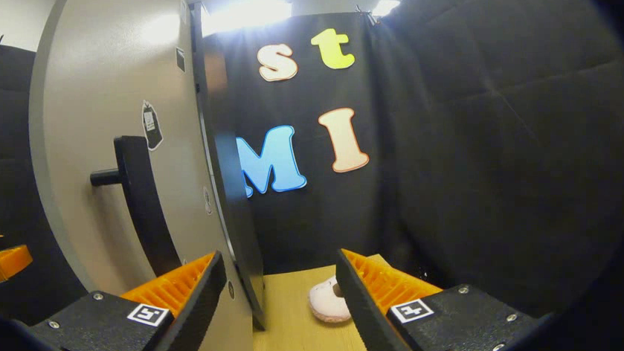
- the door at (114, 97) distance to camera: 0.132 metres
- the point at (404, 18) distance to camera: 0.817 metres
- distance from camera to the pale round coaster at (328, 305): 0.530 metres
- 3D distance between the pale round coaster at (328, 305) and the door at (114, 97): 0.638 metres
- measured depth of the point at (105, 172): 0.105 metres
- depth to the point at (279, 71): 1.027 metres
